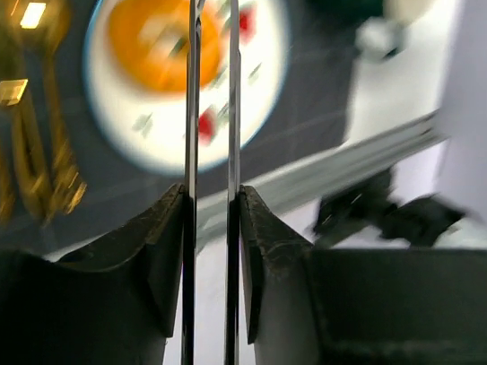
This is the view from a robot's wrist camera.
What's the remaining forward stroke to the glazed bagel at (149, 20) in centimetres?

In the gripper's forward direction, the gap from the tips to the glazed bagel at (149, 20) measures 15 cm.

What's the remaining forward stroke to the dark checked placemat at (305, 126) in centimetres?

In the gripper's forward direction, the gap from the tips to the dark checked placemat at (305, 126) measures 23 cm.

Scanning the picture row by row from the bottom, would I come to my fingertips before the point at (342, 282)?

No.

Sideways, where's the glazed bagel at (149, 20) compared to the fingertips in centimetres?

The lateral shift required before the jaws line up with the glazed bagel at (149, 20) is 5 cm to the left.

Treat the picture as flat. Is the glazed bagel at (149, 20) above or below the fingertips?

The glazed bagel at (149, 20) appears above the fingertips in the picture.

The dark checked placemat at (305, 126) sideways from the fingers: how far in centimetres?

The off-center distance of the dark checked placemat at (305, 126) from the gripper centerline is 11 cm to the right.

